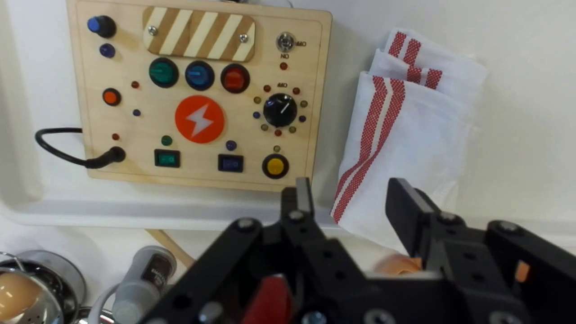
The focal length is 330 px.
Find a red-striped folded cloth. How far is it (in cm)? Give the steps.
Pixel: (410, 126)
Edges: (349, 127), (465, 157)
Size in pixels = sqrt((465 - 349)^2 + (157 - 127)^2) = 120 px
True size ≈ 8.9 cm
Depth = focal length * true size / size in pixels = 330 * 8.9 / 120 = 24.5 cm
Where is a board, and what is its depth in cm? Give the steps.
Pixel: (245, 110)
Edges: (76, 82), (321, 104)
Size in pixels = sqrt((321 - 76)^2 + (104 - 82)^2) = 246 px
True size ≈ 19.2 cm
Depth = focal length * true size / size in pixels = 330 * 19.2 / 246 = 25.8 cm
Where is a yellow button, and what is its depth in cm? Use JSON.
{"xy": [275, 166], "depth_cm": 27.9}
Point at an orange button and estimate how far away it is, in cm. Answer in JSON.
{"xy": [110, 96], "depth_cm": 25.9}
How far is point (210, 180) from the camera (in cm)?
28.6
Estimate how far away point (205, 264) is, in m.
0.099
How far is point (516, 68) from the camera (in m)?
0.275
